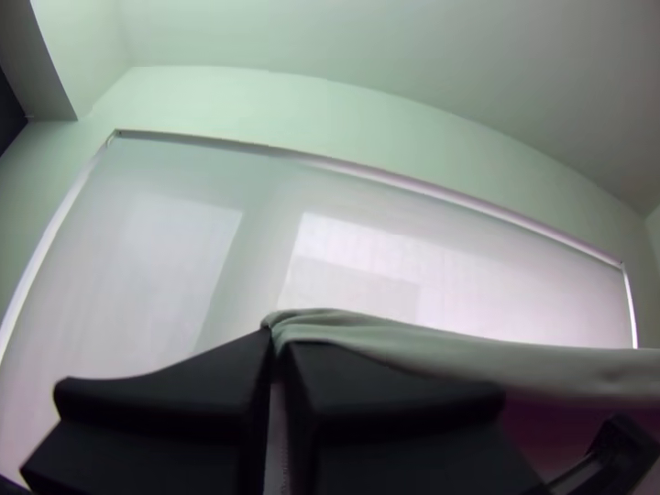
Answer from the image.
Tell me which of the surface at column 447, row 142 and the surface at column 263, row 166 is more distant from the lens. surface at column 447, row 142
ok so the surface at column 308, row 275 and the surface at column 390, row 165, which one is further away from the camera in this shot surface at column 390, row 165
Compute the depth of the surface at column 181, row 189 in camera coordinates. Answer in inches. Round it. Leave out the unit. 28
